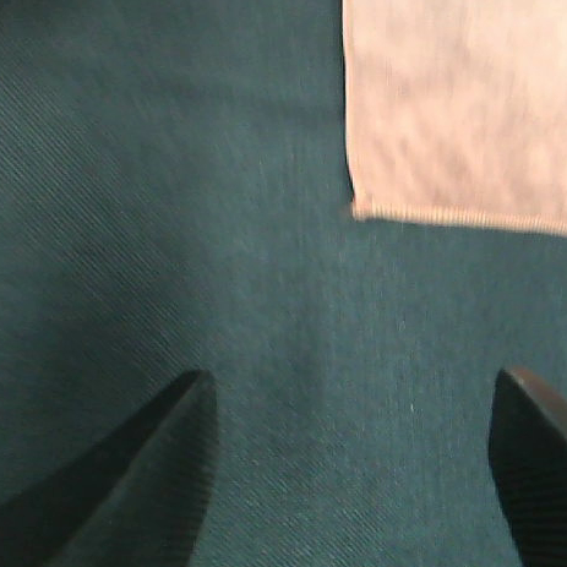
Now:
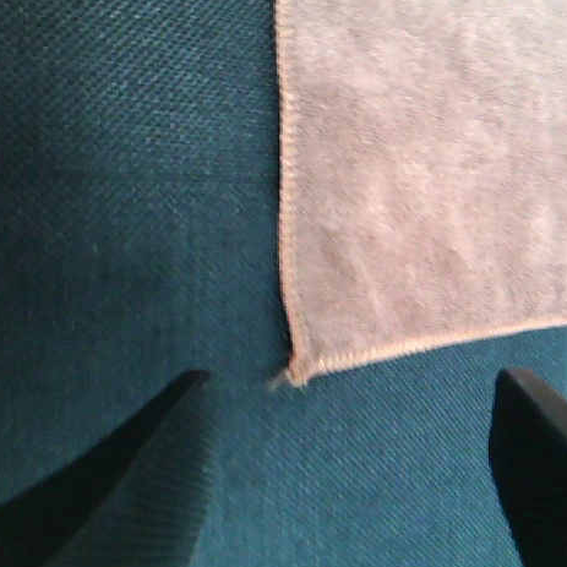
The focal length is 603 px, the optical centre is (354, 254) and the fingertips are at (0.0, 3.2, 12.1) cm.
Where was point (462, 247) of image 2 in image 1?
[473, 161]
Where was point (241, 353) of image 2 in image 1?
[324, 194]
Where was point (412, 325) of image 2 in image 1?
[437, 200]
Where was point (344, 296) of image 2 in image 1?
[388, 173]
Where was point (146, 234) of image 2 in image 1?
[263, 129]
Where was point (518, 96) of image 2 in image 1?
[512, 76]
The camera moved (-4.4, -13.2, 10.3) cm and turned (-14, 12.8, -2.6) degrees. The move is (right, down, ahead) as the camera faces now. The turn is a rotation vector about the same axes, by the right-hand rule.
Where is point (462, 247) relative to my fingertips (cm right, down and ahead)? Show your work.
In image 1: (473, 161)
Lens distortion: small
Corrected for the turn = (473, 161) rotated by (14, -12.8, 2.6) degrees = (347, 7)
Shift in y = 7 - 247 = -240 px
Pixels from centre = 7 - 254 = -247 px
Depth = (focal length * move down - pixels from centre * move ahead) / shift = (603 * (-13.2) - (-247) * 10.3) / (-240) = (-7959.6 - (-2544.1)) / (-240) = -5415.5 / (-240) = 22.6 cm
Right of the camera = (x - centre x) * depth / focal length = (462 - 354) * 22.6 / 603 = 4.0 cm
Down from the camera = (y - centre y) * depth / focal length = (247 - 254) * 22.6 / 603 = -0.3 cm
From the fingertips = (right, down, depth) - fingertips = (4.0, -0.3, 22.6) - (0.0, 3.2, 12.1) = (4.0, -3.5, 10.5) cm
Would the fingertips close on that exact spot? no
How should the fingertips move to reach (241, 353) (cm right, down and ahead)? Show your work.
In image 1: (324, 194)
Lens distortion: small
Corrected for the turn = (324, 194) rotated by (14, -12.8, 2.6) degrees = (185, 28)
Shift in y = 28 - 353 = -325 px
Pixels from centre = 28 - 254 = -226 px
Depth = (focal length * move down - pixels from centre * move ahead) / shift = (603 * (-13.2) - (-226) * 10.3) / (-325) = (-7959.6 - (-2327.8)) / (-325) = -5631.8 / (-325) = 17.3 cm
Right of the camera = (x - centre x) * depth / focal length = (241 - 354) * 17.3 / 603 = -3.2 cm
Down from the camera = (y - centre y) * depth / focal length = (353 - 254) * 17.3 / 603 = 2.8 cm
From the fingertips = (right, down, depth) - fingertips = (-3.2, 2.8, 17.3) - (0.0, 3.2, 12.1) = (-3.2, -0.4, 5.2) cm
Would the fingertips close on that exact spot? no
